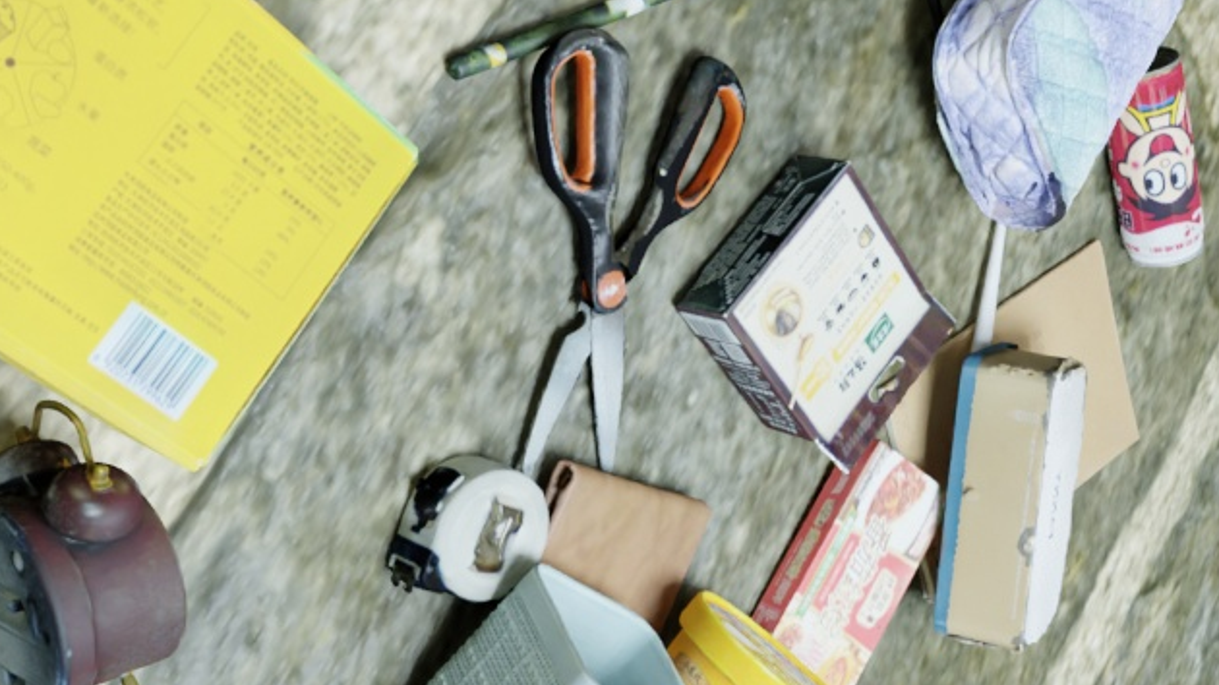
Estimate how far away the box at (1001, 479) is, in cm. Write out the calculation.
Edge pixels: (1028, 351), (993, 645)
Real span ≈ 17.3 cm
Span in the image = √((1028 - 993)² + (645 - 351)²) = 296 px
Focal length ≈ 1780 px
Depth = focal length × real span / span in the image = 1780 × 17.3 / 296 = 104.0 cm
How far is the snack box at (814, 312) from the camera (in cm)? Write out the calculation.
Edge pixels: (886, 226), (746, 402)
Real span ≈ 12.0 cm
Span in the image = √((886 - 746)² + (402 - 226)²) = 225 px
Depth = focal length × real span / span in the image = 1780 × 12.0 / 225 = 94.9 cm
